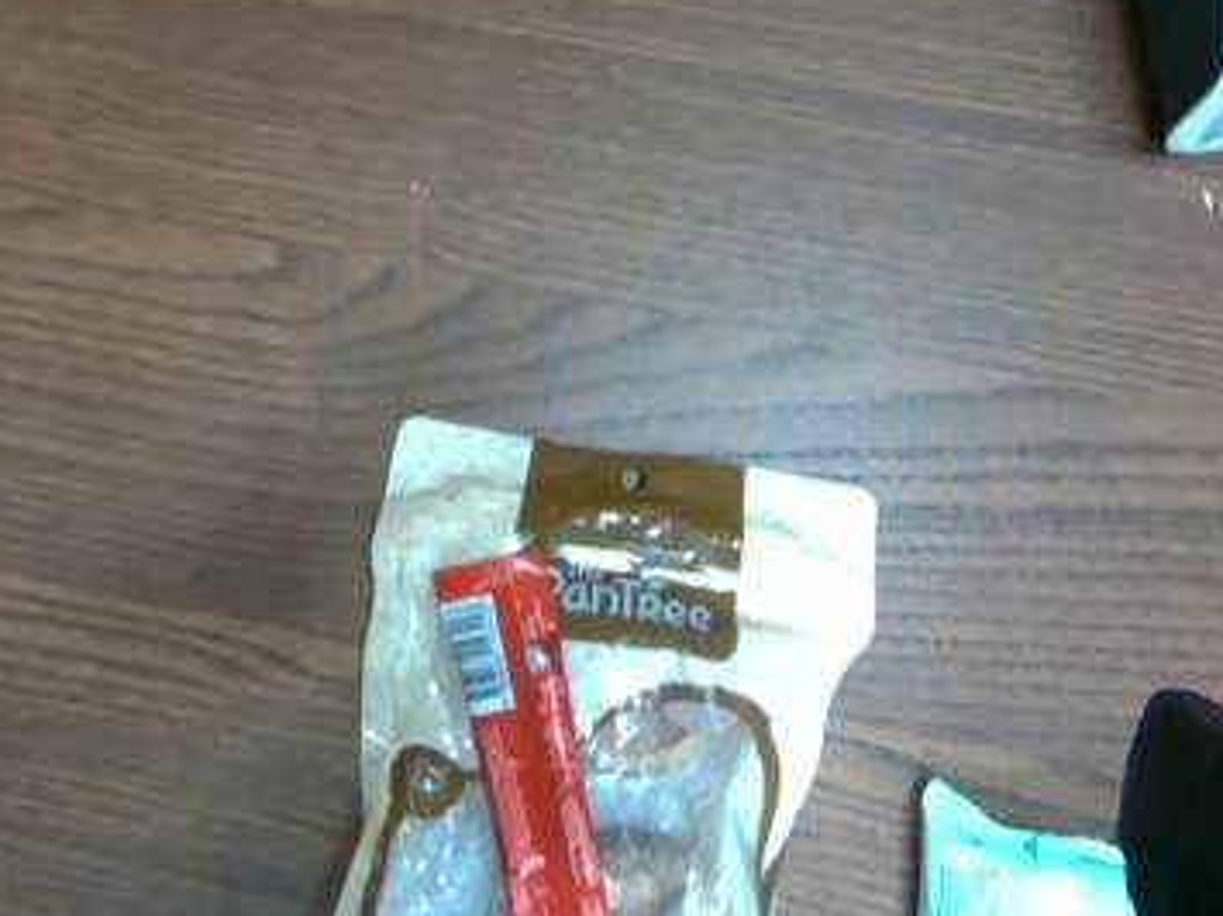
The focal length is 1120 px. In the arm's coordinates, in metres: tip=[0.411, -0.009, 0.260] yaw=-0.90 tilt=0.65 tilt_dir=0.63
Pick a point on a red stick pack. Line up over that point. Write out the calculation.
Red stick pack: at (497, 594)
Where the gripper would land: (492, 633)
Error right in the image ≈ 0.002 m
Error up in the image ≈ 0.012 m
Image right, in the arm's axes = (cos(yaw), sin(yaw)) = (cos(-0.90), sin(-0.90)) = (0.622, -0.783)
Image up, in the arm's axes = (-sin(yaw), cos(yaw)) = (0.783, 0.622)
Move = error right × image right + error up × image up = 0.002 × (0.622, -0.783) + 0.012 × (0.783, 0.622) = (0.011, 0.006) m
Target = tip + move = (0.411, -0.009) + (0.011, 0.006) = (0.422, -0.003) m
Distance to move = √(0.011² + 0.006²) = 0.013 m
Lined up already (within 0.02 m)? 0.013 < 0.02, so yes
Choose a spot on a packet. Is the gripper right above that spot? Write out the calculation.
Packet: at (711, 556)
Where the gripper would land: (492, 633)
Error right in the image ≈ 0.066 m
Error up in the image ≈ 0.023 m
Image right, in the arm's axes = (cos(yaw), sin(yaw)) = (cos(-0.90), sin(-0.90)) = (0.622, -0.783)
Image up, in the arm's axes = (-sin(yaw), cos(yaw)) = (0.783, 0.622)
Move = error right × image right + error up × image up = 0.066 × (0.622, -0.783) + 0.023 × (0.783, 0.622) = (0.059, -0.037) m
Target = tip + move = (0.411, -0.009) + (0.059, -0.037) = (0.470, -0.046) m
Distance to move = √(0.059² + (-0.037)²) = 0.070 m
Lined up (within 0.02 m)? 0.070 ≥ 0.02, so no
